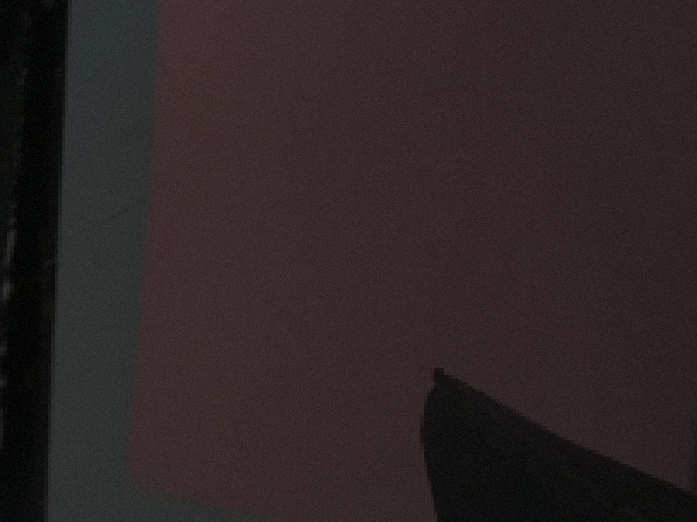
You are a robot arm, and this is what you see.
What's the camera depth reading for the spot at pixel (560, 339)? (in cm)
30.0

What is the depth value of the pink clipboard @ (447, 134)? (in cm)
30.3

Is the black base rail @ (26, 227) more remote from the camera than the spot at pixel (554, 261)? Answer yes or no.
Yes.

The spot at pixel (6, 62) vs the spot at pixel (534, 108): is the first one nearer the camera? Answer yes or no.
No.

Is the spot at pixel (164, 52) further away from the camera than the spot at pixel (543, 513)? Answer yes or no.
Yes.

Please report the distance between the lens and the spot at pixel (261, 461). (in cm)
32.6

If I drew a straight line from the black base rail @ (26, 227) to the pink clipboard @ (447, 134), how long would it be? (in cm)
22.9

